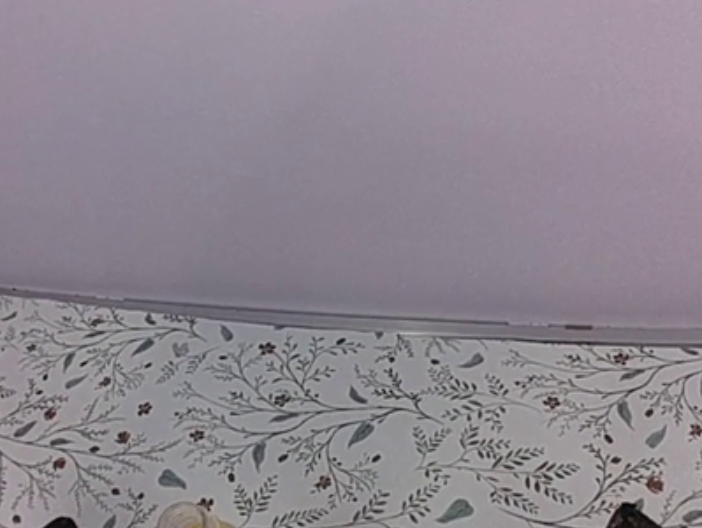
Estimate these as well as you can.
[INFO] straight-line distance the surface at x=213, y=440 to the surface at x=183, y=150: 0.288 metres
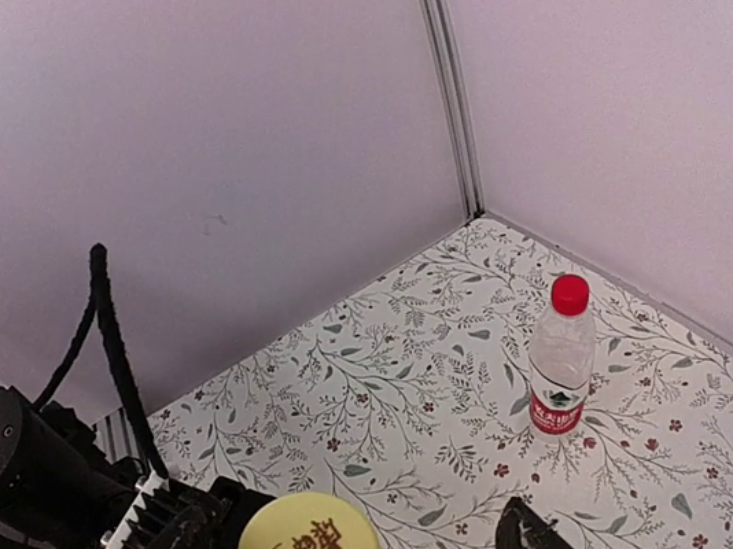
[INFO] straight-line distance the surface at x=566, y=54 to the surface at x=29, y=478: 0.674 metres
